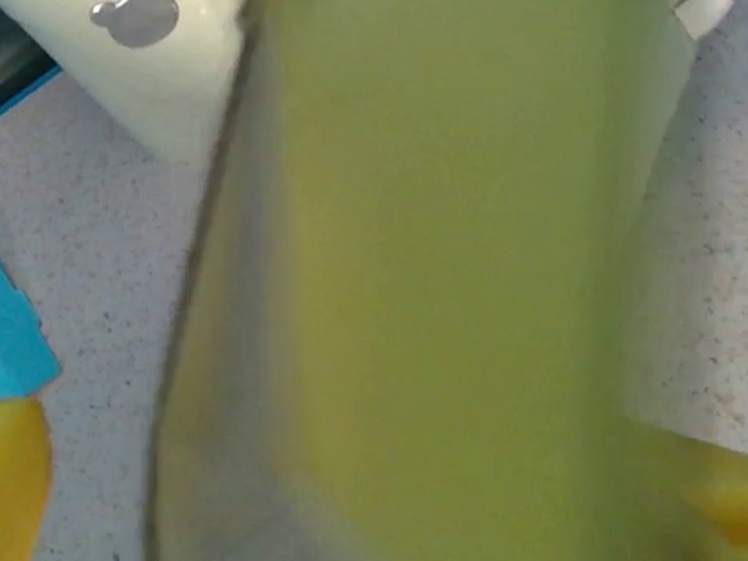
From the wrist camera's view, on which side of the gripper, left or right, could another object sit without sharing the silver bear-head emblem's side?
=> Right
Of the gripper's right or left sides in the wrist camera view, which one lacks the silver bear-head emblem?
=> Right
